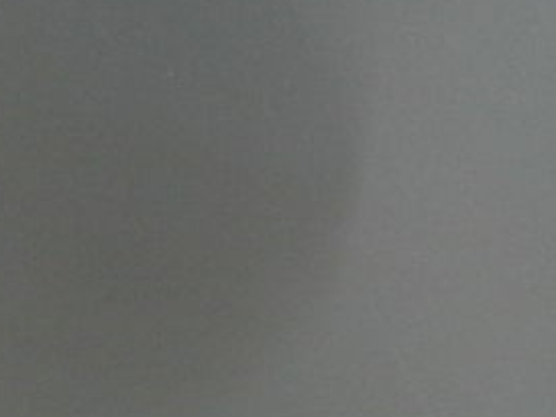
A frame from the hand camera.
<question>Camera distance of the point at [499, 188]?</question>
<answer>319 mm</answer>
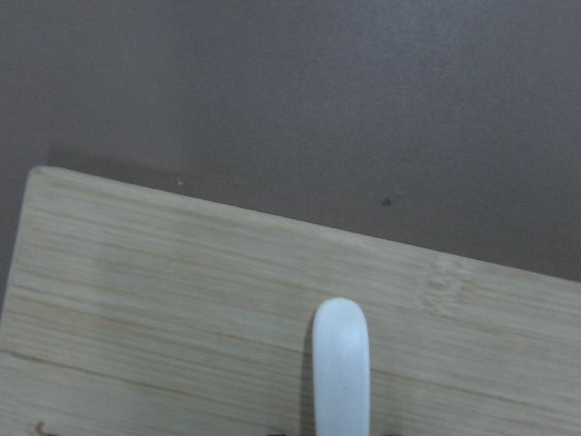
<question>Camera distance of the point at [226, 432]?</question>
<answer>151 mm</answer>
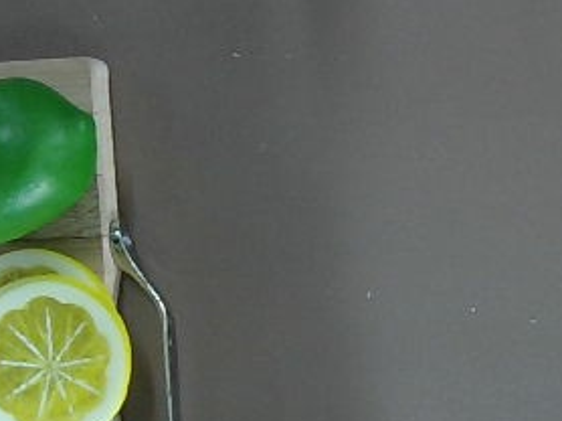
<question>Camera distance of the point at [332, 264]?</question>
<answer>349 mm</answer>
